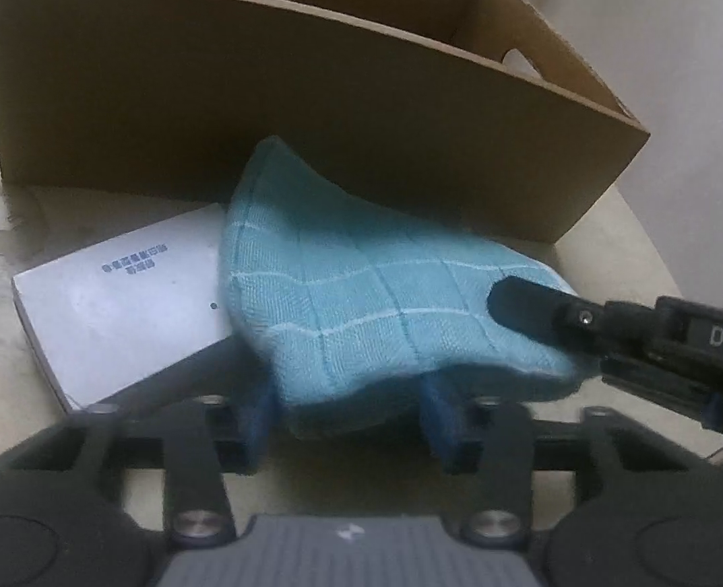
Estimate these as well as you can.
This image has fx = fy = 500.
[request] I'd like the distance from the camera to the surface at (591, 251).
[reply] About 453 mm.
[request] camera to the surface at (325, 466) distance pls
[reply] About 202 mm.
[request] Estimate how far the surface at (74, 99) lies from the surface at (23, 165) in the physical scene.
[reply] About 55 mm.
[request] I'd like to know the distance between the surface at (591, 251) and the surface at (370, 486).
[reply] About 356 mm.
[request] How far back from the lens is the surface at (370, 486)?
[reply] About 204 mm.
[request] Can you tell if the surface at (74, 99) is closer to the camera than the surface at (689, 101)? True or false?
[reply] True.
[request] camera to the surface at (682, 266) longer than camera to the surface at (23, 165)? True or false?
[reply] True.
